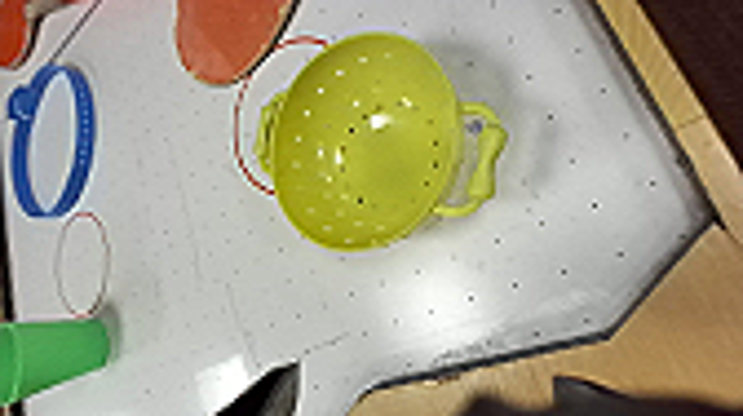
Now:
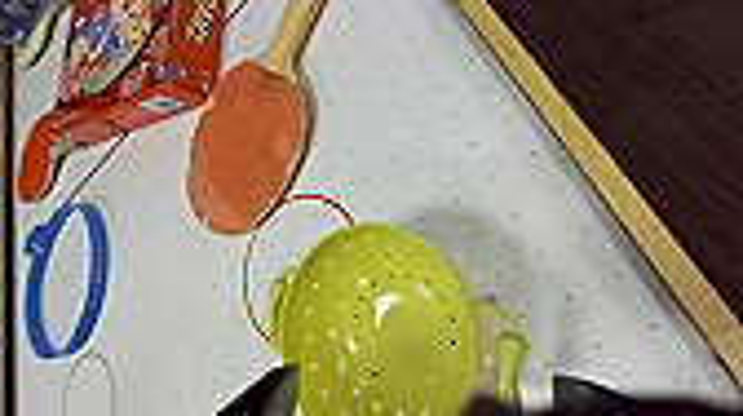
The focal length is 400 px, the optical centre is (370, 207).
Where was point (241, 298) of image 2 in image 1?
[231, 148]
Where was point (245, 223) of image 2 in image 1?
[236, 70]
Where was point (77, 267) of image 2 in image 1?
[63, 130]
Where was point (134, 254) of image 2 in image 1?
[122, 113]
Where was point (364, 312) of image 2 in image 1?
[353, 144]
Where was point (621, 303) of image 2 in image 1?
[600, 118]
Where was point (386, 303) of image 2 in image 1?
[375, 135]
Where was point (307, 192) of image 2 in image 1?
[300, 36]
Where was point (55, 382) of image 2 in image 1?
[46, 239]
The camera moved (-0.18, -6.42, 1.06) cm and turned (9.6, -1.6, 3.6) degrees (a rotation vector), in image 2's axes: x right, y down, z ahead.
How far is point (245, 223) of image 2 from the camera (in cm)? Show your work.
In image 1: (236, 70)
Lens distortion: small
With the camera's turn undone = (236, 70) rotated by (-9.6, 1.6, -3.6) degrees = (247, 150)
Disparity in y = 150 - 223 = -73 px
Pixels from centre = 150 - 207 = -57 px
Depth = (focal length * move down - pixels from centre * move ahead) / disparity = (400 * (-6.42) - (-57) * 1.06) / (-73) = (-2568 - (-60.42)) / (-73) = -2507.58 / (-73) = 34.4 cm
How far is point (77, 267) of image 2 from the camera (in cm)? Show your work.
In image 1: (63, 130)
Lens distortion: small
With the camera's turn undone = (63, 130) rotated by (-9.6, 1.6, -3.6) degrees = (82, 217)
Disparity in y = 217 - 267 = -50 px
Pixels from centre = 217 - 207 = 10 px
Depth = (focal length * move down - pixels from centre * move ahead) / disparity = (400 * (-6.42) - 10 * 1.06) / (-50) = (-2568 - 10.6) / (-50) = -2578.6 / (-50) = 51.6 cm
